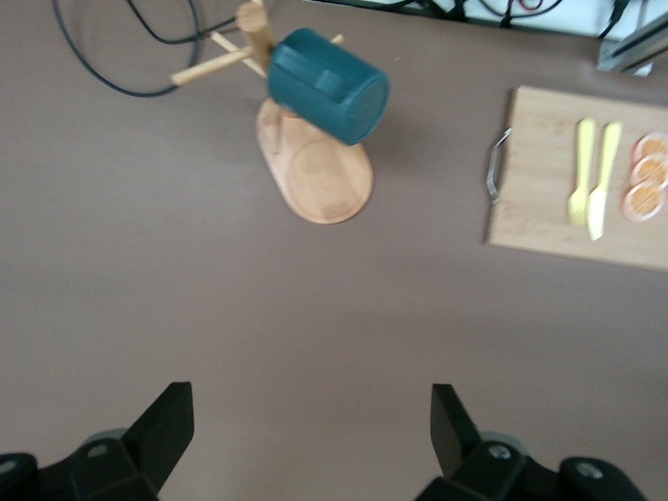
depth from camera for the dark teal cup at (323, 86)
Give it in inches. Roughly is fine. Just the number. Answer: 14
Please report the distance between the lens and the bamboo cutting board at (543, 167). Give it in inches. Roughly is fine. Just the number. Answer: 24
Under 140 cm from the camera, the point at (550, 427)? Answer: yes
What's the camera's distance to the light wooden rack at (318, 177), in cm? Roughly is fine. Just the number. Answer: 62
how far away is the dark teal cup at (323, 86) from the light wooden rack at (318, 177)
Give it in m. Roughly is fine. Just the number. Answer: 0.26
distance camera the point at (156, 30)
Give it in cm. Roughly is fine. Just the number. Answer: 60
